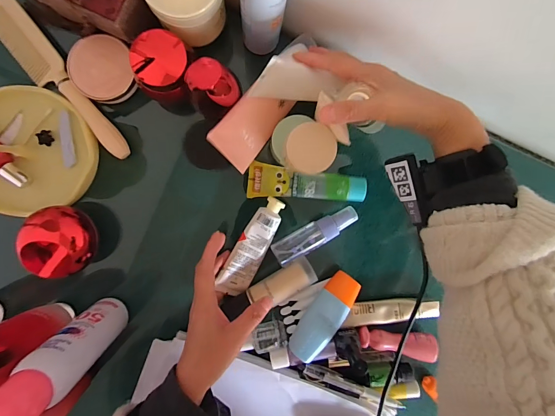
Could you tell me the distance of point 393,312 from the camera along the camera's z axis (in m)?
0.423

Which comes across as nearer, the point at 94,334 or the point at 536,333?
the point at 536,333

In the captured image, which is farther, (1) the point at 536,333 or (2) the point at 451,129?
(2) the point at 451,129

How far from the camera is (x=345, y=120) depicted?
0.919ft

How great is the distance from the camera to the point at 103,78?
1.209 feet

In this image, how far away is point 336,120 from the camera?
0.282 m

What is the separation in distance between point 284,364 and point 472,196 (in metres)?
0.278

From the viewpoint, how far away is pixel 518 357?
23.8 cm

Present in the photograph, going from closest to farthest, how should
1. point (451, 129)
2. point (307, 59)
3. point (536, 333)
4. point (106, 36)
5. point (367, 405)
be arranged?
point (536, 333), point (451, 129), point (307, 59), point (106, 36), point (367, 405)

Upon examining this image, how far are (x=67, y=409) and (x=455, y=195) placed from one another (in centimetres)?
41.1

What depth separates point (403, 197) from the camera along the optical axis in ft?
1.076

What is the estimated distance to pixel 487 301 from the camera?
25.6cm

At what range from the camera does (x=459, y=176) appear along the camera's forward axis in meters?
0.277

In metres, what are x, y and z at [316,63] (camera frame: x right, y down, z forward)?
(0.038, -0.140, 0.315)

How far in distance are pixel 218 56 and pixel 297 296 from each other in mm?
349

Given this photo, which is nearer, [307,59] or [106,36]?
[307,59]

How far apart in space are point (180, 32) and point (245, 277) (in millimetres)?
284

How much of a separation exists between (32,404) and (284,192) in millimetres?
284

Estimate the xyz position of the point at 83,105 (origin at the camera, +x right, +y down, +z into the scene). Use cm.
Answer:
(-22.4, -12.0, 37.6)

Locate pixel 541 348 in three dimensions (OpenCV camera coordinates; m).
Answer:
(0.175, 0.092, 0.229)

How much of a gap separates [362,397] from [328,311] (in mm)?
119

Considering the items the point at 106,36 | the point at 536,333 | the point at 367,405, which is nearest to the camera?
the point at 536,333

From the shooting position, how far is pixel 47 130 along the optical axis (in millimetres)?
388
